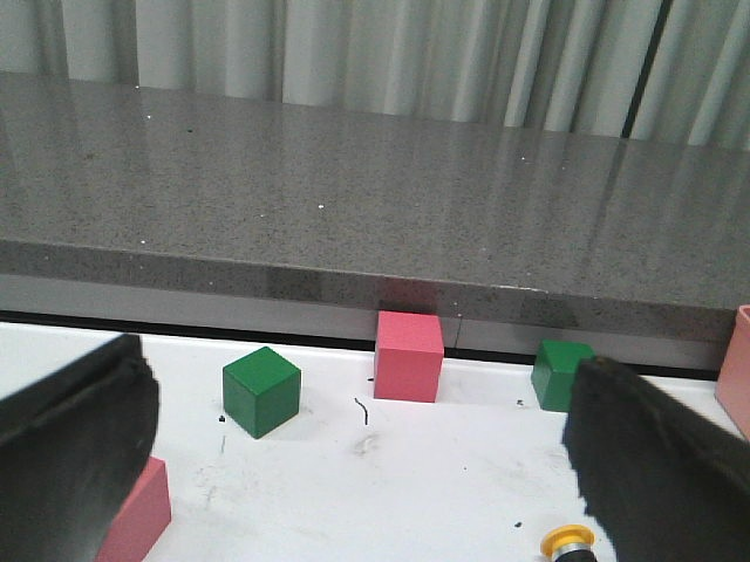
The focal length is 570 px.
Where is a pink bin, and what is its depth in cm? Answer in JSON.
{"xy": [733, 386], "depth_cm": 55.7}
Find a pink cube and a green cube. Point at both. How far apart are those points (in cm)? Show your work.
Pink cube: at (410, 350), depth ≈ 51.5 cm
Green cube: at (261, 381), depth ≈ 47.8 cm
Difference in the image plane ≈ 12.7 cm
Depth difference = 51.5 − 47.8 = 3.7 cm
Total distance = √(difference in the image plane² + depth difference²) = √(12.7² + 3.7²) = 13.2 cm
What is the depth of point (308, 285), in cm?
56.8
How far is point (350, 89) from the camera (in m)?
1.128
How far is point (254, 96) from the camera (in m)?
1.126
